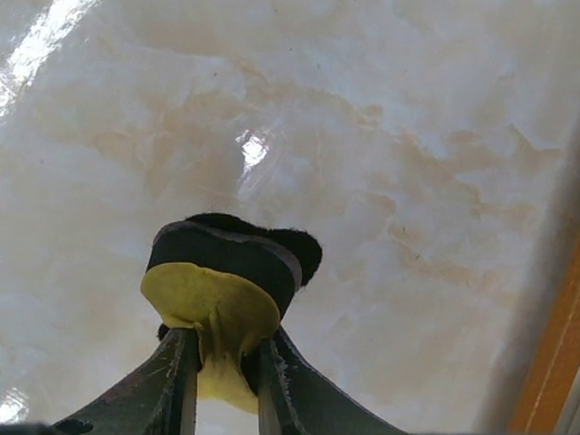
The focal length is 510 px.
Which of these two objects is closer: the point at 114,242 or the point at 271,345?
the point at 271,345

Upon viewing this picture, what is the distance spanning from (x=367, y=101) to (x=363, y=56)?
0.60 inches

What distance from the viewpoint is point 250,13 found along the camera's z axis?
17.2 centimetres

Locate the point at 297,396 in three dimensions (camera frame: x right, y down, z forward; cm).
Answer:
(0.1, 3.1, 8.8)

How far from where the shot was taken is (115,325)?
19.5 centimetres

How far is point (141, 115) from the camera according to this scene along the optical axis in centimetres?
17.3

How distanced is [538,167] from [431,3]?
0.266ft

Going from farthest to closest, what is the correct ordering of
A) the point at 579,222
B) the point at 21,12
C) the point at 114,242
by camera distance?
the point at 579,222 → the point at 114,242 → the point at 21,12

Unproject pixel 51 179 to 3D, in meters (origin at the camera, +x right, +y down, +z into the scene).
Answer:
(-0.083, -0.013, 0.172)

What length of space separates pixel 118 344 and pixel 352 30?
0.146 metres

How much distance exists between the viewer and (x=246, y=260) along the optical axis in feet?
0.378

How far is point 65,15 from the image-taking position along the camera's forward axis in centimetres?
15.8

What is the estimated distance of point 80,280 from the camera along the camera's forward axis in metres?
0.186

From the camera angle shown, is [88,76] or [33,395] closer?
[88,76]

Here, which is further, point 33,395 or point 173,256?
point 33,395

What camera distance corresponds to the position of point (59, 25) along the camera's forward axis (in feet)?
0.521

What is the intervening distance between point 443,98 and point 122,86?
0.116m

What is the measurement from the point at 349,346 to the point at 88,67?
5.99 inches

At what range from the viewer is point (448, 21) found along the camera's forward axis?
189mm

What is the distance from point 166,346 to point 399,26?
136mm

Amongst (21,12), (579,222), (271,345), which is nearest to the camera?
(271,345)

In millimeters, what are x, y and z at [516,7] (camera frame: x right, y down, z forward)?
(80, -74, 194)

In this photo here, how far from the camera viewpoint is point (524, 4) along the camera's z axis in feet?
0.637
